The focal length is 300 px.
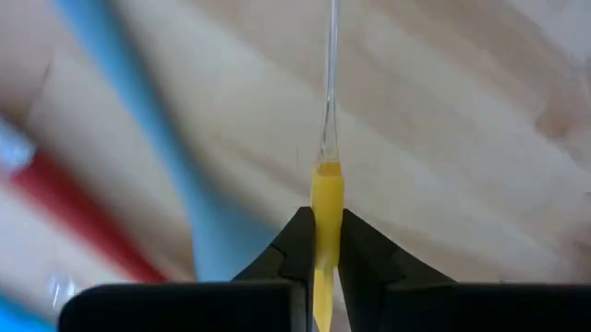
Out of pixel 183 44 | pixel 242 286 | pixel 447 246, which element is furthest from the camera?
pixel 447 246

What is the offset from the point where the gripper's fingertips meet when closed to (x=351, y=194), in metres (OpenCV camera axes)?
(0.017, -0.006, 0.045)

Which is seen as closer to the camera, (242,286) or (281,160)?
(242,286)

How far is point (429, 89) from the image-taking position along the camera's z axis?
0.143 meters

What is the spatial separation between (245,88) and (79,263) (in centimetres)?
13.3

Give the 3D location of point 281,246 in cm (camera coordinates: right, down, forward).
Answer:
(-0.4, 1.9, 7.5)

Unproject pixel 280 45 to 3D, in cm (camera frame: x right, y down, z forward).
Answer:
(-0.8, -5.7, 13.7)

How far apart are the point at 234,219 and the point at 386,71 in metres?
0.106

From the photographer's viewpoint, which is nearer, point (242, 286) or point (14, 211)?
point (242, 286)

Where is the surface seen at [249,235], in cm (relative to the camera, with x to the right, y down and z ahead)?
(-2.6, 3.5, 15.8)

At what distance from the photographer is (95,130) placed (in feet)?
0.480

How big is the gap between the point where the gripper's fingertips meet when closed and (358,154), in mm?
52

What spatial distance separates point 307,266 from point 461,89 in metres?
0.124

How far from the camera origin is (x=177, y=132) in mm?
144

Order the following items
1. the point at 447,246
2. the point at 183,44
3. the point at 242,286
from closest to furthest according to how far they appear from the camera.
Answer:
the point at 242,286 < the point at 183,44 < the point at 447,246

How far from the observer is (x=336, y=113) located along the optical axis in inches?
5.71

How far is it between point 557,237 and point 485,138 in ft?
0.238

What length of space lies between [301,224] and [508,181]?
0.127 metres

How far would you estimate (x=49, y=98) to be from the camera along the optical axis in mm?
143

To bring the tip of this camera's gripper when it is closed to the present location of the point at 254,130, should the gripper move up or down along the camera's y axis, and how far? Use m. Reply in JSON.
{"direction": "up", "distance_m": 0.038}

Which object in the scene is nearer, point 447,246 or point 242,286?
point 242,286

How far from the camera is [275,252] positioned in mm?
72

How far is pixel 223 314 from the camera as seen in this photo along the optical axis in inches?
1.42

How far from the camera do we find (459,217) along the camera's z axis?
158 mm

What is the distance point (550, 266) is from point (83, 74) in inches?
10.42

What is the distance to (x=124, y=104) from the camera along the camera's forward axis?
0.469 feet

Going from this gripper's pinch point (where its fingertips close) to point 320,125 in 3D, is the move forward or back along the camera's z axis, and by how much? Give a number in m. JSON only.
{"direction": "forward", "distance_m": 0.037}
